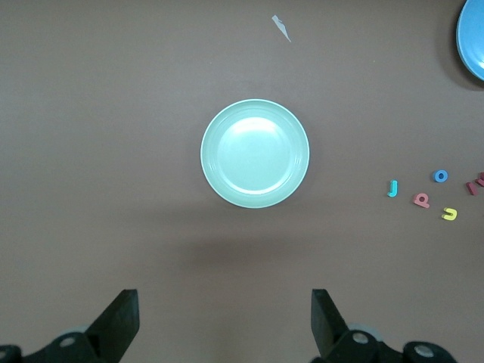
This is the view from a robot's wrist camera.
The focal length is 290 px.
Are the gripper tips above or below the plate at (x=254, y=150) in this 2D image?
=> Below
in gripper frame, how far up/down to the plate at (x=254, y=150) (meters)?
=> 0.092 m up
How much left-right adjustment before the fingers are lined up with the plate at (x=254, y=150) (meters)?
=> 0.029 m right
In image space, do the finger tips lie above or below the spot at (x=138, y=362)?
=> Above
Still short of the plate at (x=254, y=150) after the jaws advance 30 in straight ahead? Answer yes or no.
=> No
